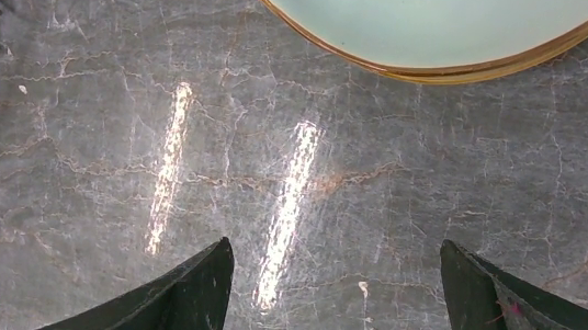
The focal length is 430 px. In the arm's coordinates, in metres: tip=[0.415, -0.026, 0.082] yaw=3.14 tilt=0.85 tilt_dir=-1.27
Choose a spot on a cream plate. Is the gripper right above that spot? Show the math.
Cream plate: pixel (400, 1)
Where the gripper would land: (381, 227)
Error right in the image ≈ 0.017 m
Error up in the image ≈ 0.095 m
Image right, in the arm's axes = (cos(yaw), sin(yaw)) = (cos(3.14), sin(3.14)) = (-1.000, 0.002)
Image up, in the arm's axes = (-sin(yaw), cos(yaw)) = (-0.002, -1.000)
Move = error right × image right + error up × image up = 0.017 × (-1.000, 0.002) + 0.095 × (-0.002, -1.000) = (-0.017, -0.095) m
Goal = tip + move = (0.415, -0.026) + (-0.017, -0.095) = (0.398, -0.121) m
Distance to move = √((-0.017)² + (-0.095)²) = 0.097 m
Lined up (within 0.02 m)? 0.097 ≥ 0.02, so no
